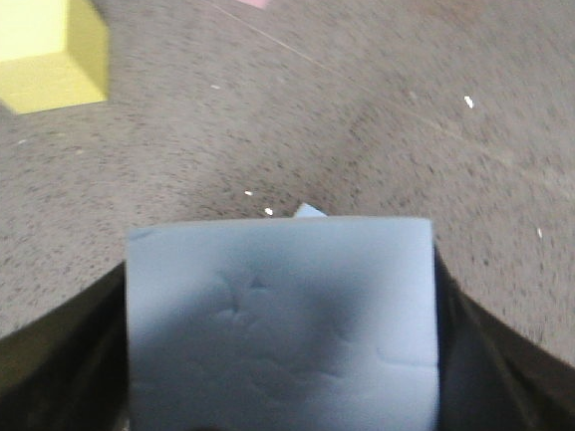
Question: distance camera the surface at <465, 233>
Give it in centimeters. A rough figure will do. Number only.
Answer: 29

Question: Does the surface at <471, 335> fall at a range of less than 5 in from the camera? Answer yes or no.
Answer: Yes.

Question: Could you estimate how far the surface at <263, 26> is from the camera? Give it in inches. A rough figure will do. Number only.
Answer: 13

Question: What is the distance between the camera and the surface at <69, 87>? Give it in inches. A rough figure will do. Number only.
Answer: 12

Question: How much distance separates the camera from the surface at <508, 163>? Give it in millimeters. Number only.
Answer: 296

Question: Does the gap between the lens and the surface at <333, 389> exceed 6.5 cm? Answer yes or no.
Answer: Yes.

